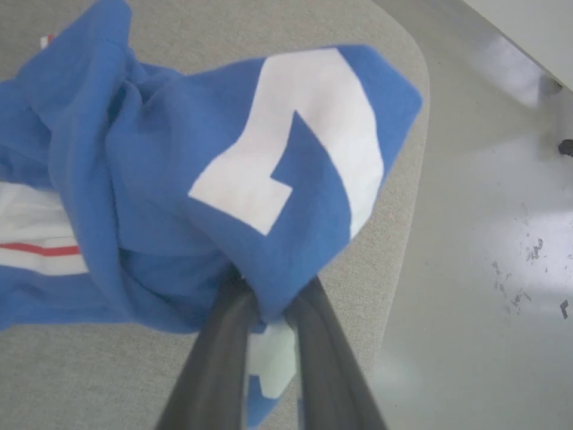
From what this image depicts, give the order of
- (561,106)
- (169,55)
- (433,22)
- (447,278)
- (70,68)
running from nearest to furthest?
1. (70,68)
2. (169,55)
3. (447,278)
4. (433,22)
5. (561,106)

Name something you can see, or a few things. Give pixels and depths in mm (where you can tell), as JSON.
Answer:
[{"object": "floor", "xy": [507, 238]}, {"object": "white printed number", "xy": [273, 131], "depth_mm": 82}]

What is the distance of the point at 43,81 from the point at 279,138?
0.111m

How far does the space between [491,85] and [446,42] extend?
0.641ft

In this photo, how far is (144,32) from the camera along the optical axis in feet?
0.658

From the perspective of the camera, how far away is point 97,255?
3.64 inches

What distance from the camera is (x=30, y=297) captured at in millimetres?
129

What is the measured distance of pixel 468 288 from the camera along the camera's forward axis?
2.205ft

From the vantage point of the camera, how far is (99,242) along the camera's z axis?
0.301 feet

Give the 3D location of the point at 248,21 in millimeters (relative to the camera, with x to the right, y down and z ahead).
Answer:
(-32, -160, 240)

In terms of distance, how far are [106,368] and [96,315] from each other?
5.7 cm

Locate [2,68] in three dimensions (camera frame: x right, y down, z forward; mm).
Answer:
(-174, -90, 161)

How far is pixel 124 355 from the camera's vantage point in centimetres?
17.5

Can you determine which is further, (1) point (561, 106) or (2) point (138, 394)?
(1) point (561, 106)

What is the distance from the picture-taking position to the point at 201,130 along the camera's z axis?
0.082 m

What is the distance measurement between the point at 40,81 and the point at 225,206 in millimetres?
110

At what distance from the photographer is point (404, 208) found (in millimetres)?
304

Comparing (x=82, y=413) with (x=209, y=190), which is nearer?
(x=209, y=190)
